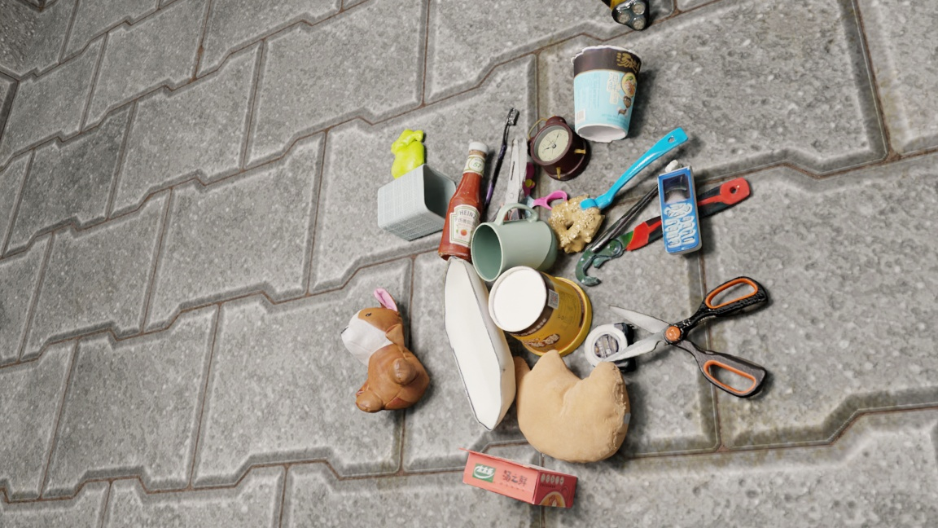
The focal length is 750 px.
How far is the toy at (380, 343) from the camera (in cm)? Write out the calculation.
Edges: (360, 310), (404, 408)
Real size parallel to the image plane ~ 17.2 cm
Size in pixels = sqrt((404 - 360)**2 + (408 - 310)**2) = 107 px
Distance from the camera = focal length * real size / size in pixels = 750 * 17.2 / 107 = 120.6 cm
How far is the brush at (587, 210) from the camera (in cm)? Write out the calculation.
Edges: (560, 246), (678, 127)
Real size parallel to the image plane ~ 24.5 cm
Size in pixels = sqrt((678 - 560)**2 + (246 - 127)**2) = 168 px
Distance from the camera = focal length * real size / size in pixels = 750 * 24.5 / 168 = 109.4 cm
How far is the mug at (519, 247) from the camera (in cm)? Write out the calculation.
Edges: (471, 242), (557, 242)
Real size parallel to the image plane ~ 12.6 cm
Size in pixels = 557 - 471 = 86 px
Distance from the camera = focal length * real size / size in pixels = 750 * 12.6 / 86 = 109.9 cm
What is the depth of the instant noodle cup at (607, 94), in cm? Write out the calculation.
Edges: (607, 45), (607, 142)
Real size parallel to the image plane ~ 14.8 cm
Size in pixels = 142 - 45 = 97 px
Distance from the camera = focal length * real size / size in pixels = 750 * 14.8 / 97 = 114.4 cm
